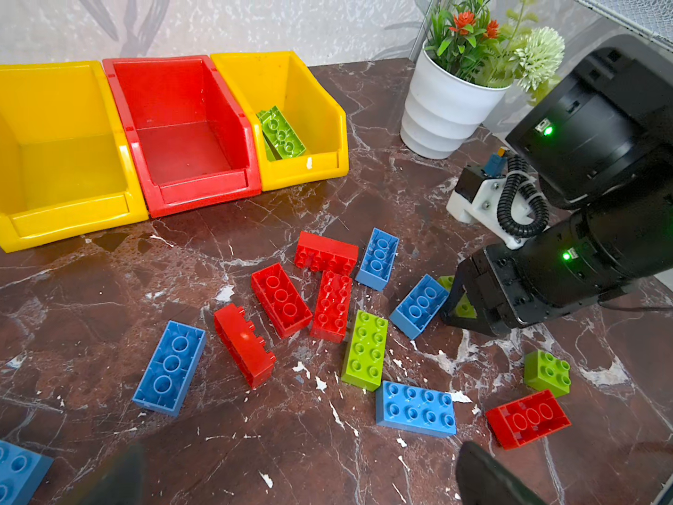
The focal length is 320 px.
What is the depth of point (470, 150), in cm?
53.8
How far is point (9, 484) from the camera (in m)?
0.199
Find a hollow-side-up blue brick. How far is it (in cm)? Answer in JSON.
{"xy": [424, 301], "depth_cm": 32.7}
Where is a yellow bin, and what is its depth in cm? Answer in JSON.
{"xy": [44, 160], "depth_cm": 36.1}
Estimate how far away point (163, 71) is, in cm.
37.8
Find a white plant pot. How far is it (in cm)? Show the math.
Position in the image: (449, 104)
Edges: (407, 96), (477, 126)
Span in the image = √((477 - 407)² + (126 - 96)²) = 76 px
True span ≈ 10.7 cm
Depth = focal length × true span / span in the image = 320 × 10.7 / 76 = 45.1 cm
